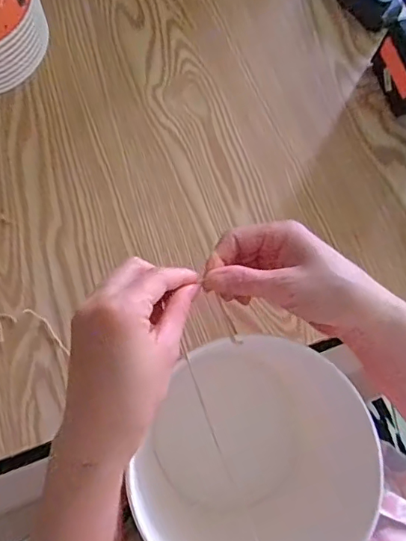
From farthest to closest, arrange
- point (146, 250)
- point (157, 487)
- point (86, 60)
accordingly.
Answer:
1. point (86, 60)
2. point (146, 250)
3. point (157, 487)

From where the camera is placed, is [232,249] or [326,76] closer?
[232,249]

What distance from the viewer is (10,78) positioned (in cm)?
50.9

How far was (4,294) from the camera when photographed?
1.515ft

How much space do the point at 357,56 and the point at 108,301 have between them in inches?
17.42

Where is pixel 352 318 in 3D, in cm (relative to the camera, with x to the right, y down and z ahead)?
(9.7, 3.0, 32.5)

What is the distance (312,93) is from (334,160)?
0.086 metres

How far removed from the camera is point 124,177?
50.1cm

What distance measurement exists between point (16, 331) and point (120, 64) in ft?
1.016

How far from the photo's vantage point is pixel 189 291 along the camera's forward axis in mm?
322

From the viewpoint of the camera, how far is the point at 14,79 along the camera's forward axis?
511mm

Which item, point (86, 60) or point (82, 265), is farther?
point (86, 60)

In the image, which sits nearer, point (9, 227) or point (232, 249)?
point (232, 249)

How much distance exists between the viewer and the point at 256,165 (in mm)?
515

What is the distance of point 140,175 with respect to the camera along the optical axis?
0.503 meters

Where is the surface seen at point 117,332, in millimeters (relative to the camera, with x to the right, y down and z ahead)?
(-49, 35, 281)

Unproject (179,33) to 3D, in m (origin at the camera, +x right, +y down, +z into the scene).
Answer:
(-0.028, -0.276, 0.548)

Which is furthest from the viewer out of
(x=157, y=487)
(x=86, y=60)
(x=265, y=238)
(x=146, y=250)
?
(x=86, y=60)

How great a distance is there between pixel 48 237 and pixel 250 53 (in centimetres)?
30.8

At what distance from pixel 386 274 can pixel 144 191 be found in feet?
0.837

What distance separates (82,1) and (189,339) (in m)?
0.413

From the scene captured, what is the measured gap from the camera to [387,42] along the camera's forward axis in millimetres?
508

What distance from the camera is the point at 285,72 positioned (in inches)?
21.48
